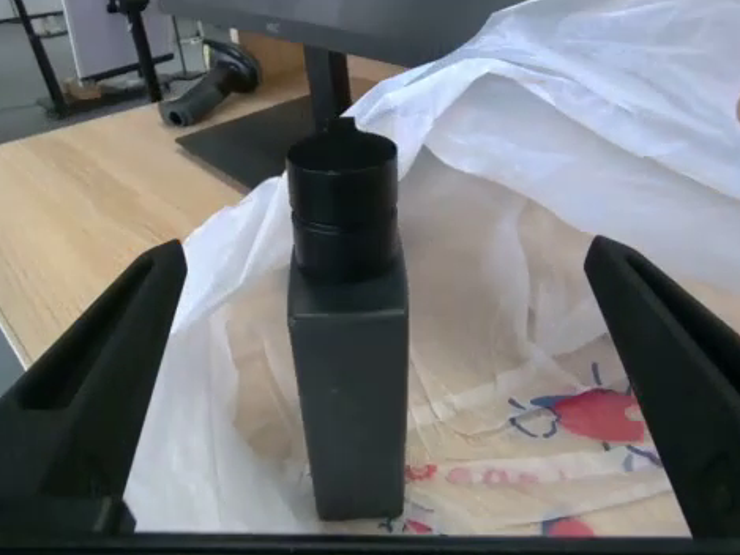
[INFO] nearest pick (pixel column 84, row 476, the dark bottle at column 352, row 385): pixel column 84, row 476
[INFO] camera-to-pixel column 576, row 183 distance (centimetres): 20
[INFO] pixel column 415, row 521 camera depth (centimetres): 19
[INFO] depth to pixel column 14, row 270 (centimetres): 36
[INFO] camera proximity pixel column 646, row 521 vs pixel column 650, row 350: pixel column 650, row 350
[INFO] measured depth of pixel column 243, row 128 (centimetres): 52
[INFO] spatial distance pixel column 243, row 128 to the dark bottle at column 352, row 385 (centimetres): 43
